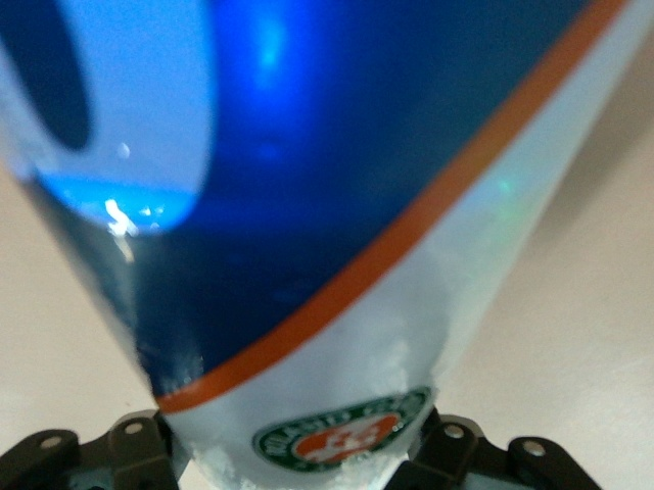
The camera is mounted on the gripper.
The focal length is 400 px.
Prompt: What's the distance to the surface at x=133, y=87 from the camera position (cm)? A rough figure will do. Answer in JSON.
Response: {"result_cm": 11}

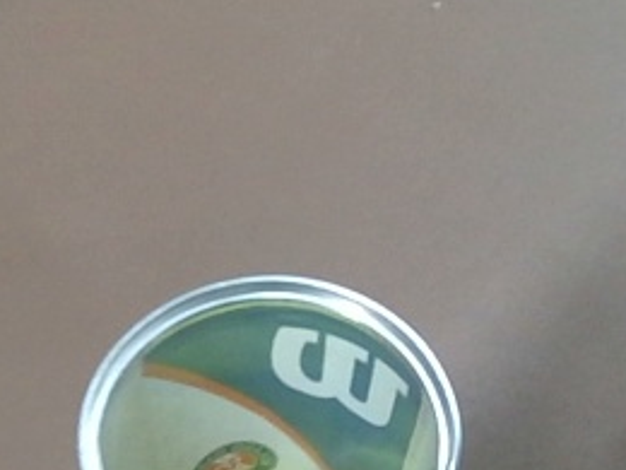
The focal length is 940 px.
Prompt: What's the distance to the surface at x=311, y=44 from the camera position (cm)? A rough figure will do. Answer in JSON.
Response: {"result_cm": 58}

